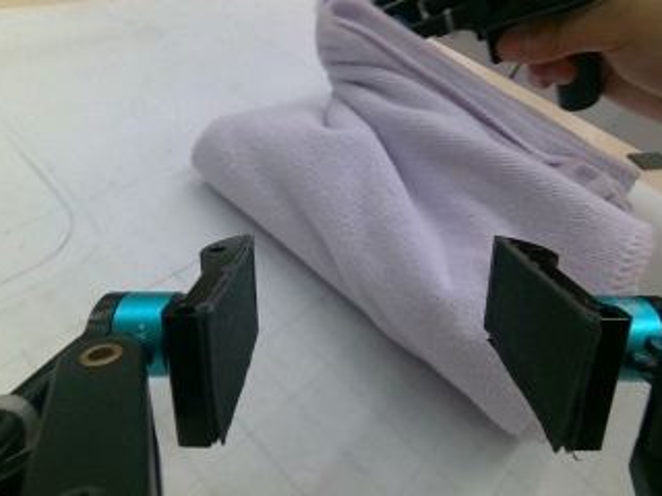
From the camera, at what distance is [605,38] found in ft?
0.70

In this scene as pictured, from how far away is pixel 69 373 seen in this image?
0.06 m

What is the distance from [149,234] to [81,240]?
0.03 metres

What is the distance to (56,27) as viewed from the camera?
12.00 inches

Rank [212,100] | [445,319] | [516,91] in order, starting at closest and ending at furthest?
[445,319] → [212,100] → [516,91]

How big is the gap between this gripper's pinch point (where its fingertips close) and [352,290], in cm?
7.0

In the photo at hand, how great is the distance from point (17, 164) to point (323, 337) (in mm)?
166

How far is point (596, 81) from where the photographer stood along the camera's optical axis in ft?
0.84

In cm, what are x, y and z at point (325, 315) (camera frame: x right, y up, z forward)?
(-0.2, -2.8, 19.0)

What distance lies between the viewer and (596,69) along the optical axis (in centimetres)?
25.1

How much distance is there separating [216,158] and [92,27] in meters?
0.20

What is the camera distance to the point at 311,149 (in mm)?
189

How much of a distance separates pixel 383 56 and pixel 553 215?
0.11 metres

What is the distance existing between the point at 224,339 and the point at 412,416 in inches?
4.42

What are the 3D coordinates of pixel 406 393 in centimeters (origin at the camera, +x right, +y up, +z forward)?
(2.9, -5.6, 17.3)

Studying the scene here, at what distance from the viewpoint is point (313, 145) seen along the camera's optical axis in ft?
0.62

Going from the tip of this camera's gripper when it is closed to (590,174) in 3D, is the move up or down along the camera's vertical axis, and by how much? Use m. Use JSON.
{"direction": "up", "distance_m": 0.039}

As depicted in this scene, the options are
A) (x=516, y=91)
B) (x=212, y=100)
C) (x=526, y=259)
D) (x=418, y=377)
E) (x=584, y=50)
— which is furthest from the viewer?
(x=516, y=91)

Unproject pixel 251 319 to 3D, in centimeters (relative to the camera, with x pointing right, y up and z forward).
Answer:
(-1.7, -1.5, 9.7)

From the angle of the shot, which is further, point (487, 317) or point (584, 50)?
point (584, 50)

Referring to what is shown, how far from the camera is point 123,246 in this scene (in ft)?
0.63

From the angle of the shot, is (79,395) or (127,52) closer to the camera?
(79,395)

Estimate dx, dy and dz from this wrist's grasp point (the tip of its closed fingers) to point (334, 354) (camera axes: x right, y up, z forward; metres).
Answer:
(-0.008, -0.035, 0.064)

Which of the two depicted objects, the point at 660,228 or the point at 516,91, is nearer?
the point at 660,228

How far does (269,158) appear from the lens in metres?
0.19

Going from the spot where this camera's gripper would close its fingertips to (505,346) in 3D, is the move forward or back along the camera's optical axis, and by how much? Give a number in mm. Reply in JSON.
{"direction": "back", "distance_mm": 19}
